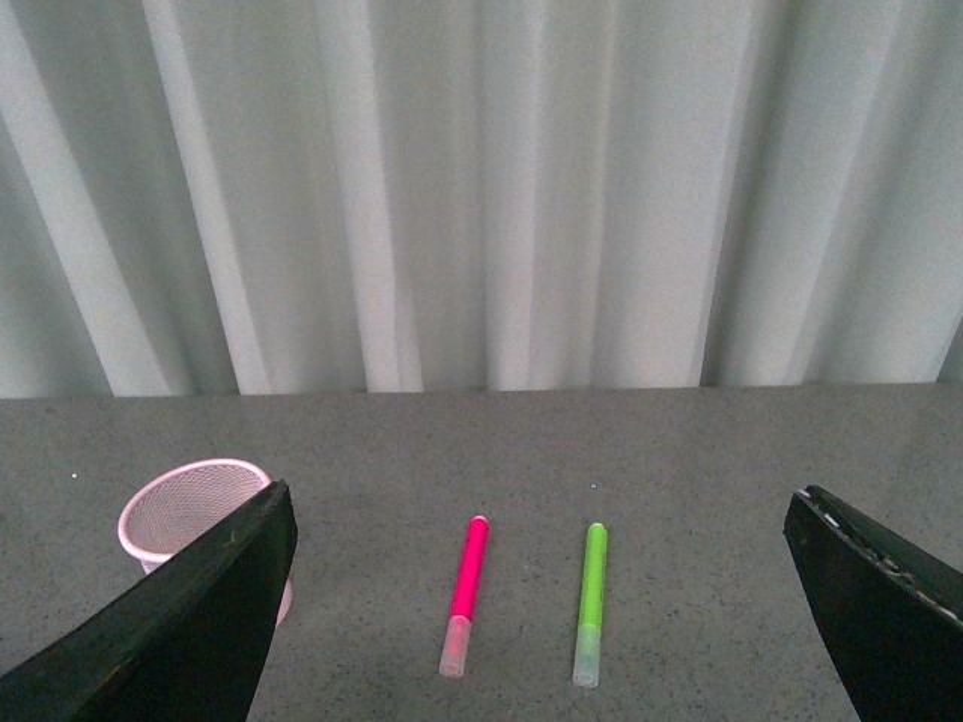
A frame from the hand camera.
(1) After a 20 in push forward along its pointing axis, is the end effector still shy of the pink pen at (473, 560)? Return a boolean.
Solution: false
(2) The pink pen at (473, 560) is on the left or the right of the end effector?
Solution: left
